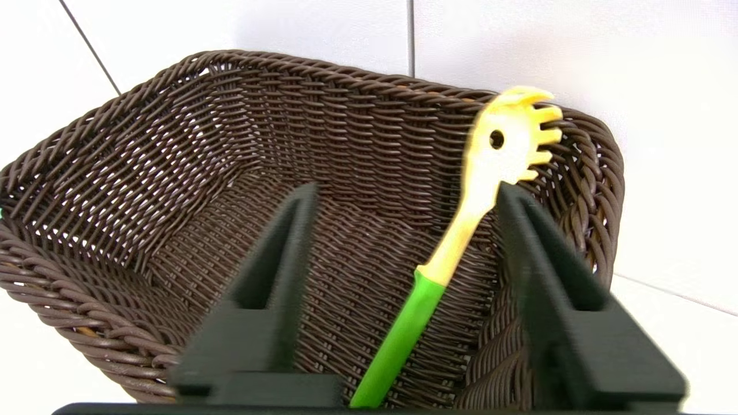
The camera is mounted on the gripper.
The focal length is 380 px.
Work out how far the spot at pixel (462, 361) is from the camera's viewpoint. Measure in mm.

200 mm

How distant is the spot at pixel (693, 245) from the dark brown basket seen at (369, 86)? Measure in mm.

202 mm

the depth at the spot at pixel (478, 313)? Measure in mm.

222 mm

Need depth of the dark brown basket seen at (369, 86) from the camera. Measure in mm.

226 mm

Give me the direct distance from the spot at pixel (636, 246) to the spot at pixel (478, 313). Measure in mm.

102 mm

Need depth of the spot at pixel (636, 246) from the camera. Measure in mm.

221 mm

